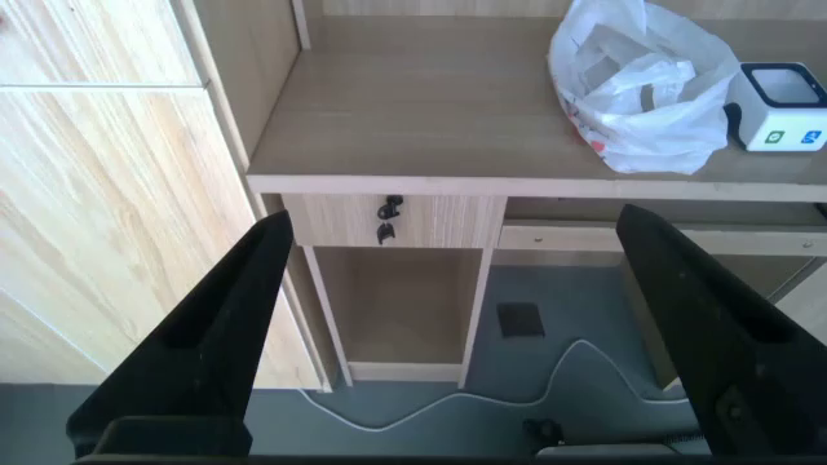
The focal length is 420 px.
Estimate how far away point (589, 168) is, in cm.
52.1
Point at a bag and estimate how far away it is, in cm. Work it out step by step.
Location: (641, 69)
Edges: (554, 84), (726, 88)
Apparent size = √((726 − 554)² + (88 − 84)²) = 172 px
Physical size ≈ 20.2 cm
Depth = focal length × physical size ÷ apparent size = 420 × 20.2 ÷ 172 = 49.3 cm
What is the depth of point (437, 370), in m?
0.988
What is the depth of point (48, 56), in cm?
39.2
